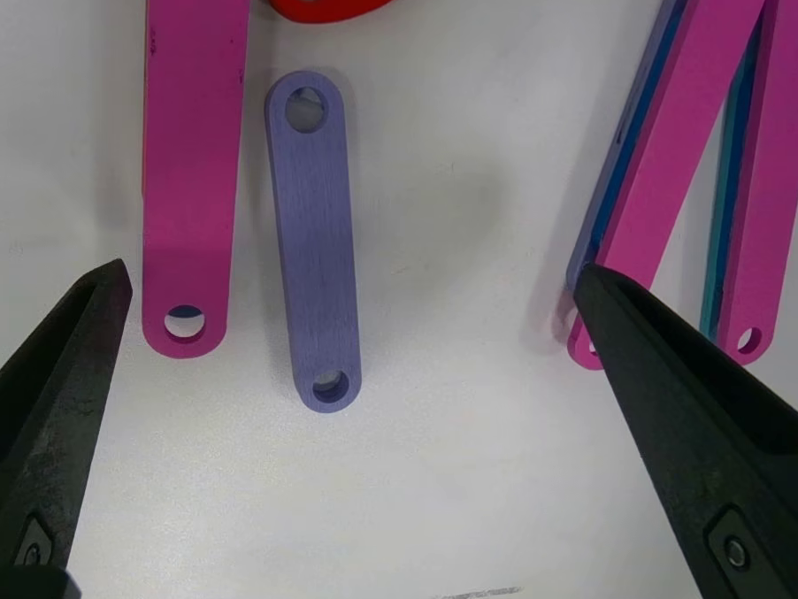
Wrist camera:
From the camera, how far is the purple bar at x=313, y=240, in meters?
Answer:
0.14 meters.
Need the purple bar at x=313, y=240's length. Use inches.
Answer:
Somewhere around 3 inches.
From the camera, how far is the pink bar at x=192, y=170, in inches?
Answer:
Roughly 5 inches.
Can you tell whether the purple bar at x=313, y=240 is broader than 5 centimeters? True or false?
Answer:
false
